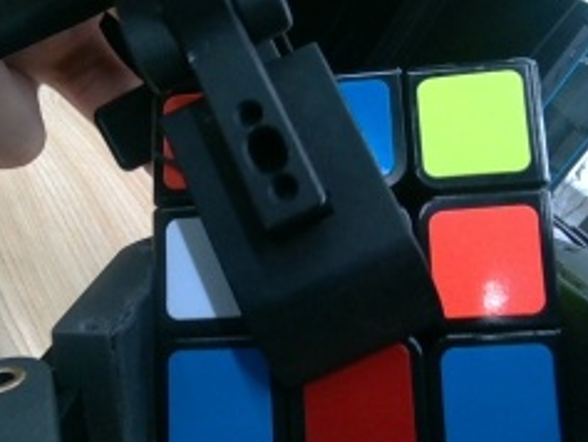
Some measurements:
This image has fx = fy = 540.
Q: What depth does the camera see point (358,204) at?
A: ~6.6 centimetres
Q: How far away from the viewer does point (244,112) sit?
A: ~6.7 centimetres
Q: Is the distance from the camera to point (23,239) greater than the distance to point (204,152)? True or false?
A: true
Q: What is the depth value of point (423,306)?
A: ~6.8 centimetres
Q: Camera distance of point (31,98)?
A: ~13.6 centimetres
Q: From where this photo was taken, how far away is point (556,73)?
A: ~139.5 centimetres
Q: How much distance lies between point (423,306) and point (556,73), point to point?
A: ~153.6 centimetres
